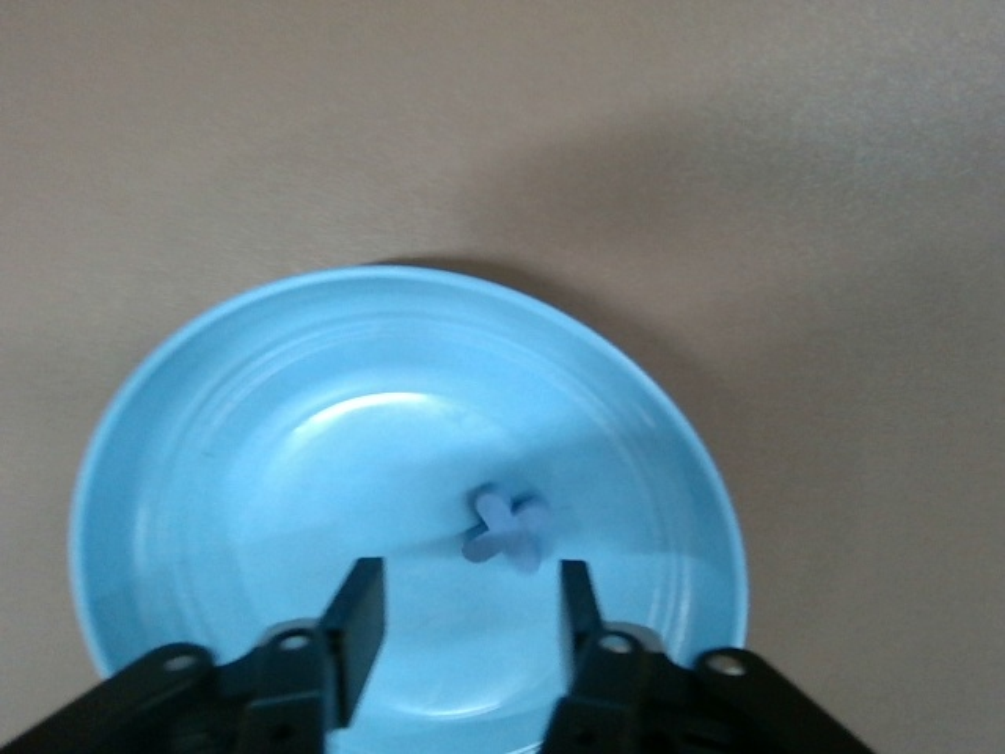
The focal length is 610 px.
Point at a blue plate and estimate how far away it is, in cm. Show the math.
Pixel: (319, 424)
Endpoints: (74, 510), (730, 510)
Size in the image = 730 - 74 = 656 px
Real size ~ 18.7 cm
Distance from the camera = focal length * real size / size in the image = 610 * 18.7 / 656 = 17.4 cm
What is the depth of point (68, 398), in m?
0.198
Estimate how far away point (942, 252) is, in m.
0.170
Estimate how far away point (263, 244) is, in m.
0.182
